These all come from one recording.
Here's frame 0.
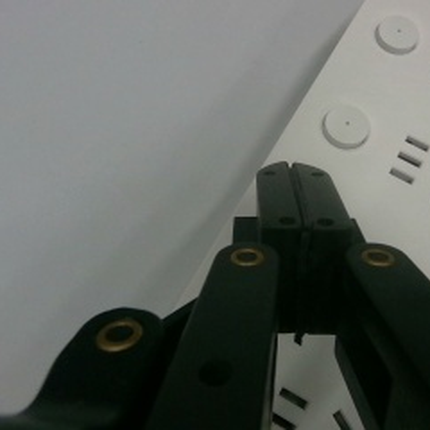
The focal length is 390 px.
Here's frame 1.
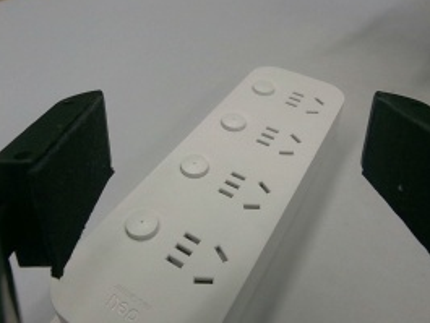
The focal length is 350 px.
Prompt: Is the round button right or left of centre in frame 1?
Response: left

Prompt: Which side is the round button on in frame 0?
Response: right

